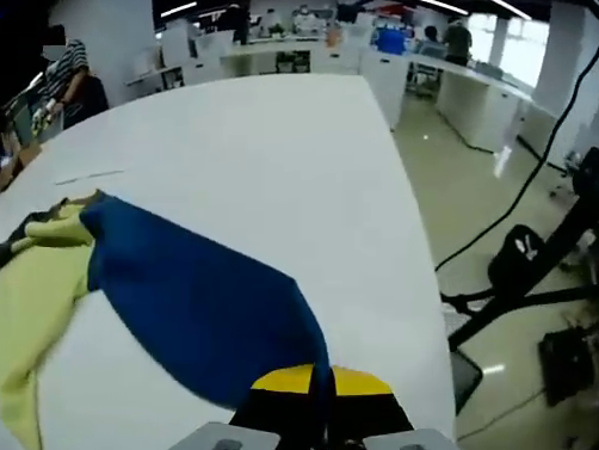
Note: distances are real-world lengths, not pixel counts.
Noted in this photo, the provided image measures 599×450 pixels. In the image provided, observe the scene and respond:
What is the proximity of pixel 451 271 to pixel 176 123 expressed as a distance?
49.63 inches

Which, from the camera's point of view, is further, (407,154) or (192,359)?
(407,154)

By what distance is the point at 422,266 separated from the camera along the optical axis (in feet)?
0.68

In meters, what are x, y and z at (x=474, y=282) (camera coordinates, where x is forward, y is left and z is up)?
(1.013, -0.862, -0.268)

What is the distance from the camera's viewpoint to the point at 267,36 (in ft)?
12.88

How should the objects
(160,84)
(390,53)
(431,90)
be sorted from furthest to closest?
(431,90) > (160,84) > (390,53)

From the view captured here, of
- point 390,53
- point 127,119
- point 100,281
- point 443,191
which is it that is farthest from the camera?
point 390,53

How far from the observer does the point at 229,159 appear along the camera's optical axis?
1.142ft

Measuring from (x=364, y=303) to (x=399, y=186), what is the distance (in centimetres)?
16.9

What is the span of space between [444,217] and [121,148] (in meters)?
1.54

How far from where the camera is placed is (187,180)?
31.7 cm

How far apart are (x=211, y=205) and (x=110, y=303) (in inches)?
6.06

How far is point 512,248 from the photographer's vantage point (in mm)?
847

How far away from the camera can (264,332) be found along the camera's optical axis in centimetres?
15.2

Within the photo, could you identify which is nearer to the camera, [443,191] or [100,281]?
[100,281]

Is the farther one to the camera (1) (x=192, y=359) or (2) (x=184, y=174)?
(2) (x=184, y=174)

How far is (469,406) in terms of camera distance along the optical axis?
605mm

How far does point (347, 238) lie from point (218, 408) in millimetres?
181

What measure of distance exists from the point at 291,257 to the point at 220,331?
89 mm

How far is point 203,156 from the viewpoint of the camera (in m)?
0.36

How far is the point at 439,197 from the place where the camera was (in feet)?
4.81

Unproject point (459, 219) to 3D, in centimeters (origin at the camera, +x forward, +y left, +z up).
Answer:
(132.7, -97.4, 5.6)

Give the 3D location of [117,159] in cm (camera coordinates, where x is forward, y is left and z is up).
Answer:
(40.6, 37.0, 14.2)
